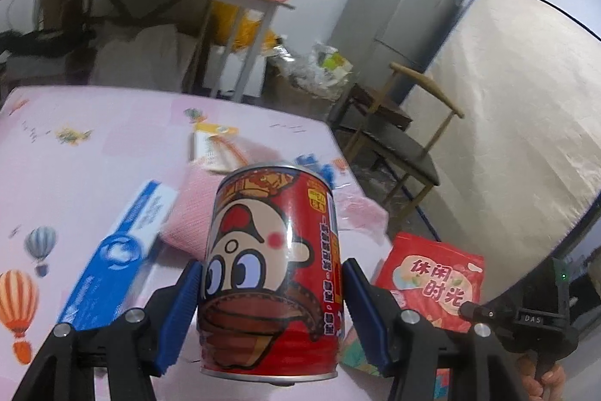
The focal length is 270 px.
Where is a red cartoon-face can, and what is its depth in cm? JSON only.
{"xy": [273, 267], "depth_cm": 8.6}
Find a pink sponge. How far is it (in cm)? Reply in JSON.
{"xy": [193, 218], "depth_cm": 24.7}
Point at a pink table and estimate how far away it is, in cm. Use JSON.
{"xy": [53, 168], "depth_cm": 26.8}
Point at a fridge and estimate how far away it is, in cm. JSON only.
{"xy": [402, 26], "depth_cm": 132.8}
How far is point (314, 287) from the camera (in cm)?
8.6
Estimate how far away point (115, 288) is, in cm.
17.9
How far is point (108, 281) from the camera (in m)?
0.180
